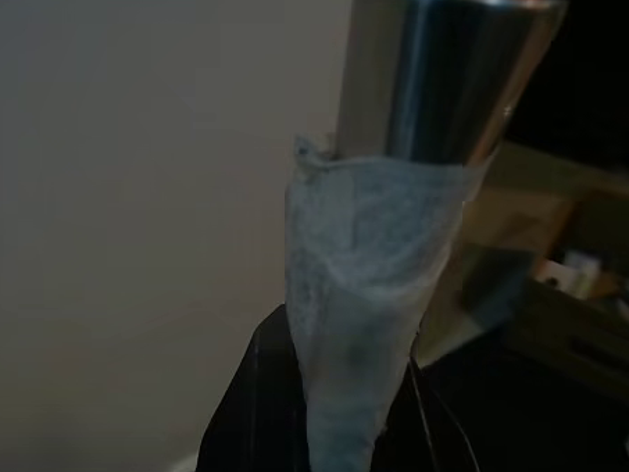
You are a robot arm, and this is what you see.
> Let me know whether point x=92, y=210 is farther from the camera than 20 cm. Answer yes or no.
Yes
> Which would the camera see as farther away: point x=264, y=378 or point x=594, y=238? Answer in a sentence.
When point x=264, y=378 and point x=594, y=238 are compared by camera distance, the farther is point x=594, y=238.
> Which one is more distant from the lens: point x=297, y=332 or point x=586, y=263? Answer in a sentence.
In this photo, of point x=297, y=332 and point x=586, y=263, the more distant one is point x=586, y=263.
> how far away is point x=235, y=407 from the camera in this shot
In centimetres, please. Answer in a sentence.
The image puts point x=235, y=407 at a depth of 6.9 cm.
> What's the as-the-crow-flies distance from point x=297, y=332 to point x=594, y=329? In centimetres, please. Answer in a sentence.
The straight-line distance between point x=297, y=332 and point x=594, y=329 is 81.8 cm.
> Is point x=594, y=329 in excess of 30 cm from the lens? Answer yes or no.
Yes
